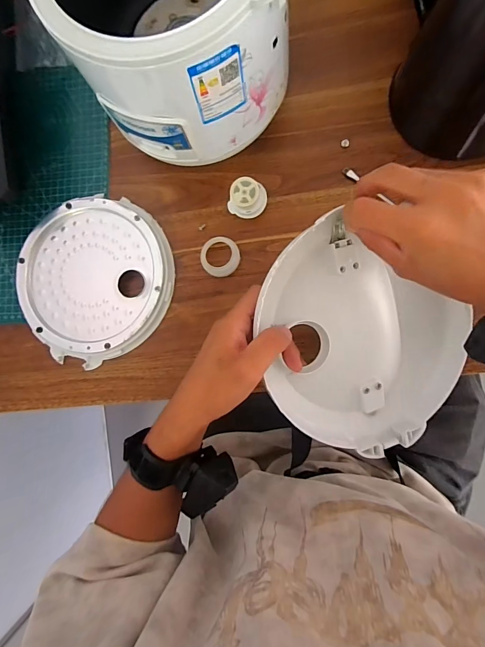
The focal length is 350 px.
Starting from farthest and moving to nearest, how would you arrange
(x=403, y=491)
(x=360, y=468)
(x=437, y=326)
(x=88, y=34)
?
(x=360, y=468) → (x=403, y=491) → (x=437, y=326) → (x=88, y=34)

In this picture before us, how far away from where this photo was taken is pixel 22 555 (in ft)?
2.48

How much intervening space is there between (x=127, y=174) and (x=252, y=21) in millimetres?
240

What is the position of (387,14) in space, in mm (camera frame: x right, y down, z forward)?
(171, -363, 424)

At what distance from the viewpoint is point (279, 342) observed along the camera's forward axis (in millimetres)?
278

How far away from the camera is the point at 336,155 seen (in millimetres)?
416

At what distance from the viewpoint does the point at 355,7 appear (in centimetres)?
43.0

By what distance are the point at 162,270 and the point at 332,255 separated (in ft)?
0.66

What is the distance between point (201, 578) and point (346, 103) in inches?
20.47

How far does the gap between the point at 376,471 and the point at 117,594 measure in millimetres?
340

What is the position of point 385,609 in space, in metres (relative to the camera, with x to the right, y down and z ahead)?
(0.092, 0.185, 0.227)

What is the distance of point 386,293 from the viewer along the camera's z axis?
1.137 feet

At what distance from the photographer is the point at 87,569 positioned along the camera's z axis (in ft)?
1.04

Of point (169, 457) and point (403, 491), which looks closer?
point (169, 457)

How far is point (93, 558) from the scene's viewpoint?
1.055 ft

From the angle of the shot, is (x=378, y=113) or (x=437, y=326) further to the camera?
(x=378, y=113)

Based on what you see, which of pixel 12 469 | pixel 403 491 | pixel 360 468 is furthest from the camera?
pixel 12 469

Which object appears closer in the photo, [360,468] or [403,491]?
[403,491]

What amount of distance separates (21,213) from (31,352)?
184mm

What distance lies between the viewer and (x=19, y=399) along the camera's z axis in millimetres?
450

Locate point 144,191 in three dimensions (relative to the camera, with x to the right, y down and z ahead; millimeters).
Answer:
(-123, -167, 447)

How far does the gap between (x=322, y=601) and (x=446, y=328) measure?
10.18 inches

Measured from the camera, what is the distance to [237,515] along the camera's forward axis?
0.36 metres
